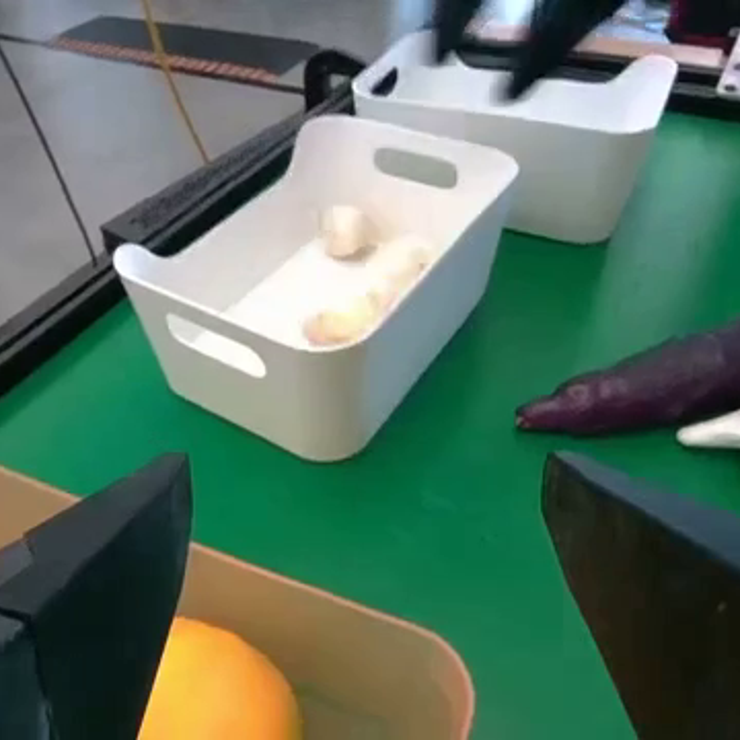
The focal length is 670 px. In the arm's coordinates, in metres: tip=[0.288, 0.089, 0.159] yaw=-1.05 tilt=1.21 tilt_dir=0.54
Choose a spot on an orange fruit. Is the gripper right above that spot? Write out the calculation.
Orange fruit: at (220, 699)
Going straight down, the gripper lands: below the image
Offset right in the image ≈ -0.040 m
Offset up in the image ≈ 0.017 m
Image right, in the arm's axes = (cos(yaw), sin(yaw)) = (cos(-1.05), sin(-1.05)) = (0.498, -0.867)
Image up, in the arm's axes = (-sin(yaw), cos(yaw)) = (0.867, 0.498)
Move = offset right × image right + offset up × image up = -0.040 × (0.498, -0.867) + 0.017 × (0.867, 0.498) = (-0.005, 0.043) m
New position = tip + move = (0.288, 0.089) + (-0.005, 0.043) = (0.283, 0.132) m
Distance to move = √((-0.005)² + 0.043²) = 0.043 m
Lined up (within 0.02 m)? 0.043 ≥ 0.02, so no
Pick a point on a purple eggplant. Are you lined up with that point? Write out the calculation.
Purple eggplant: at (691, 379)
Going straight down, the gripper lands: below the image
Offset right in the image ≈ 0.167 m
Offset up in the image ≈ 0.167 m
Image right, in the arm's axes = (cos(yaw), sin(yaw)) = (cos(-1.05), sin(-1.05)) = (0.498, -0.867)
Image up, in the arm's axes = (-sin(yaw), cos(yaw)) = (0.867, 0.498)
Move = offset right × image right + offset up × image up = 0.167 × (0.498, -0.867) + 0.167 × (0.867, 0.498) = (0.228, -0.062) m
New position = tip + move = (0.288, 0.089) + (0.228, -0.062) = (0.516, 0.027) m
Distance to move = √(0.228² + (-0.062)²) = 0.236 m
Lined up (within 0.02 m)? 0.236 ≥ 0.02, so no
